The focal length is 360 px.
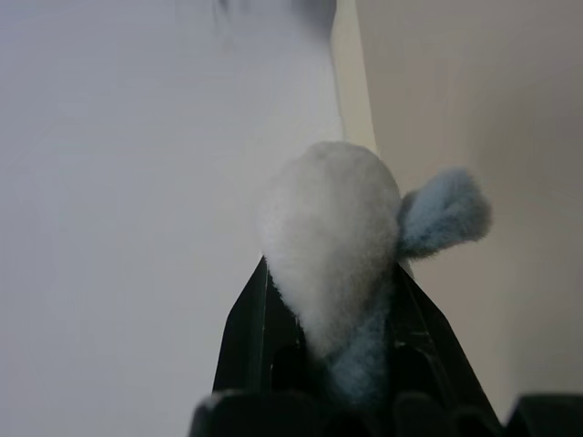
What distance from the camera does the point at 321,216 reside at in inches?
2.55

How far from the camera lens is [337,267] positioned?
0.207 ft

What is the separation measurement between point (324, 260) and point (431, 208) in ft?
0.07

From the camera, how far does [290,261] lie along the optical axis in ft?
0.21

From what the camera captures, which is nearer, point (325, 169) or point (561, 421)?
point (561, 421)

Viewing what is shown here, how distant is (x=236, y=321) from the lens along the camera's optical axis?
61mm

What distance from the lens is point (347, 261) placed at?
0.06m

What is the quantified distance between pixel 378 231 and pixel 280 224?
0.72 inches

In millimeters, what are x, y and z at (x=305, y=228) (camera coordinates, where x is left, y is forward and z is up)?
(-3, 65, -2)

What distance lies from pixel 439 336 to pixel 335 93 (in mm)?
678

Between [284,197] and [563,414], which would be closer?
[563,414]

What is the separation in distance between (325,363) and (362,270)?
0.02 meters

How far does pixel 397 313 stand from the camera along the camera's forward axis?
0.207ft

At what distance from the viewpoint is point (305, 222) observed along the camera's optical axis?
65 mm

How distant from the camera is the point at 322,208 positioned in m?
0.07

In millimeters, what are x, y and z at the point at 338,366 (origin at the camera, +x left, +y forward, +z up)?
(-8, 61, -25)

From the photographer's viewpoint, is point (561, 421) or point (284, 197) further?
point (284, 197)

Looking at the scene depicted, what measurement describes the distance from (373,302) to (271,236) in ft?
0.07

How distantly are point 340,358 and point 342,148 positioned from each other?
4.4cm

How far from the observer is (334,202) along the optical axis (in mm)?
66

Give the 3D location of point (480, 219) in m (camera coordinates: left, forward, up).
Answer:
(-0.036, 0.067, 0.000)
